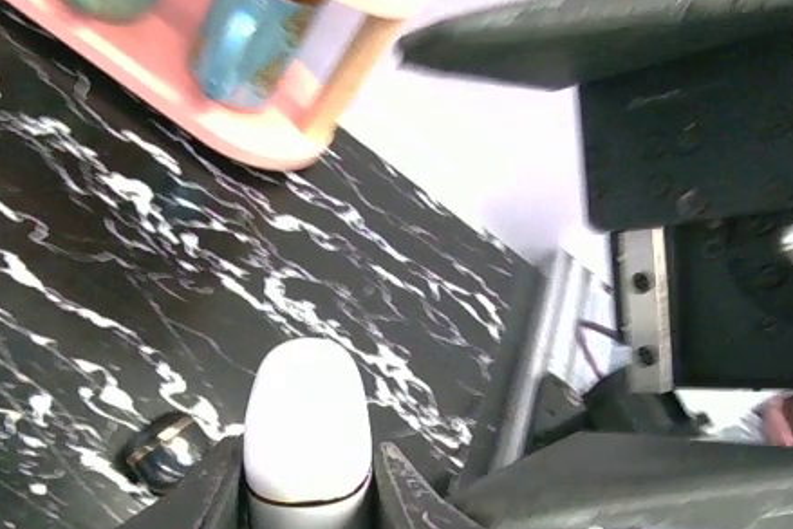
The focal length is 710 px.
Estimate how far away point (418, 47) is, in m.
0.126
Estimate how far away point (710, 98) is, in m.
0.162
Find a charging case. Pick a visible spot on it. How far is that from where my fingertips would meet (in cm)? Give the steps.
Where the fingertips would meet: pixel (307, 457), depth: about 14.9 cm
Charging case: pixel (306, 396), depth: about 12.6 cm
Forward = object depth - fingertip depth = 12.6 - 14.9 = -2.3 cm
Right of the fingertips: about 0.0 cm
Down from the fingertips: about -1.4 cm
Straight-line distance = sqrt(forward^2 + right^2 + down^2) = sqrt((-2.3)^2 + 0.0^2 + (-1.4)^2) = 2.7 cm
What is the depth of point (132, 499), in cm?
43.7
